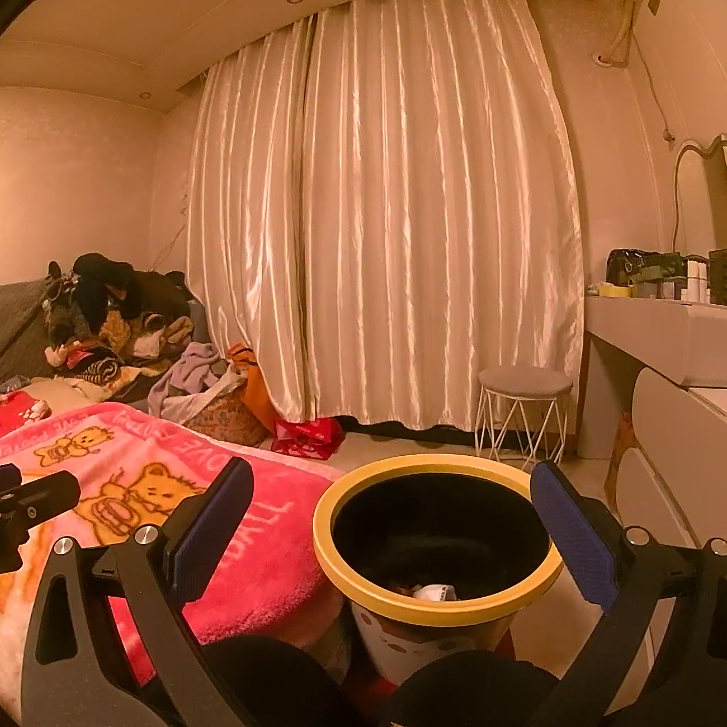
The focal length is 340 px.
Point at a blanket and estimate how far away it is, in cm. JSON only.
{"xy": [135, 465], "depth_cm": 42.3}
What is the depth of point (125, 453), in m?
0.459
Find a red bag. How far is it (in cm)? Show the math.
Location: (312, 440)
Edge pixels: (275, 438), (343, 438)
Span in pixels = 343 - 275 = 68 px
Real span ≈ 34.7 cm
Distance = focal length · real span / span in pixels = 340 · 34.7 / 68 = 173.5 cm
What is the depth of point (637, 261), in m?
0.999
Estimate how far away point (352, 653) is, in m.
0.324
